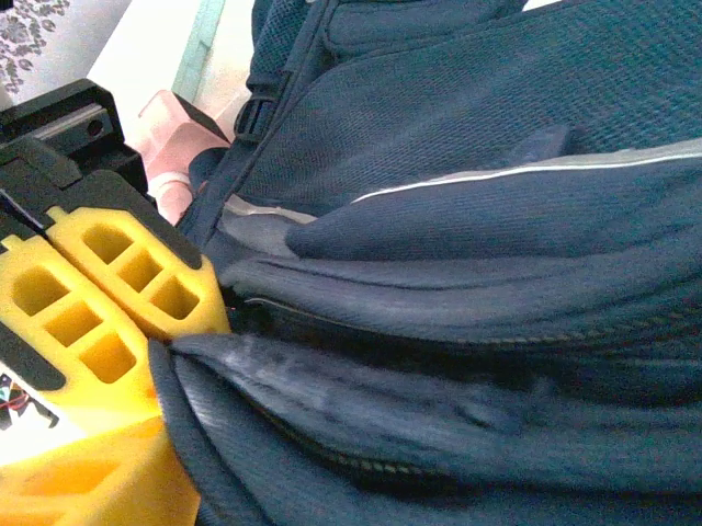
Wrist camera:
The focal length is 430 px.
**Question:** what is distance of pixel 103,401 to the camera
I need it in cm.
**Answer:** 10.3 cm

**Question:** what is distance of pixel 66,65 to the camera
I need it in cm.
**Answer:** 59.0 cm

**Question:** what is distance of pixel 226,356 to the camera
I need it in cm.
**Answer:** 9.3 cm

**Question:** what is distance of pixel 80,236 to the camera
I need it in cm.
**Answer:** 11.3 cm

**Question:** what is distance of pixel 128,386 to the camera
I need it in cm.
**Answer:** 10.6 cm

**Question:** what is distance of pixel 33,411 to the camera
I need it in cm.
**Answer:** 40.4 cm

